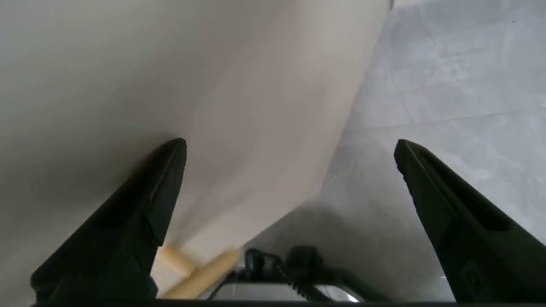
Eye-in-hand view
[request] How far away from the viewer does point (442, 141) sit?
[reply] 609 millimeters
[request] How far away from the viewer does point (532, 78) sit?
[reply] 552 millimeters
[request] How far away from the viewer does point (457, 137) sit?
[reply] 599 millimeters
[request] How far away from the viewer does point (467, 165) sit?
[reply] 596 millimeters
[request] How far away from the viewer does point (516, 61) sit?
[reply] 559 millimeters
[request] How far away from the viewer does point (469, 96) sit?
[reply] 591 millimeters
